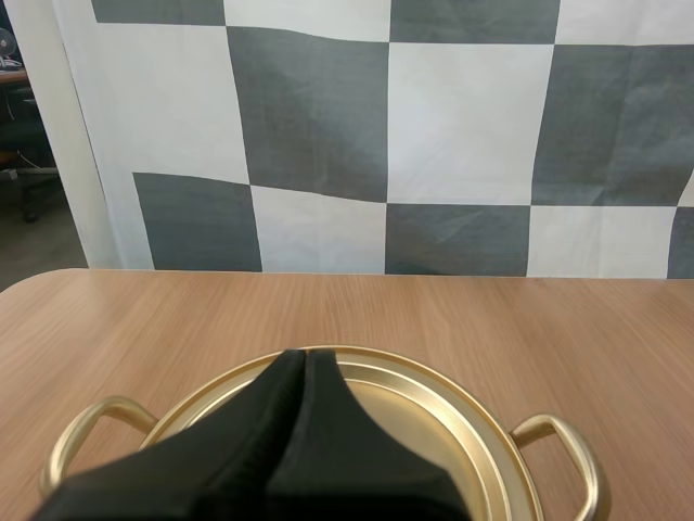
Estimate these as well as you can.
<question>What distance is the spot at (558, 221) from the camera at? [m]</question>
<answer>0.456 m</answer>
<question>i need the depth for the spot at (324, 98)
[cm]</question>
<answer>42.7 cm</answer>
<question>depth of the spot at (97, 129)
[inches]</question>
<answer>19.2 in</answer>
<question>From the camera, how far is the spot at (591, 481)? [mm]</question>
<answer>160 mm</answer>
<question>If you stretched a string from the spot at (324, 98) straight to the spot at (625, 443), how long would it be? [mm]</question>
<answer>387 mm</answer>
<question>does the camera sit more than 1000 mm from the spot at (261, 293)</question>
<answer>no</answer>
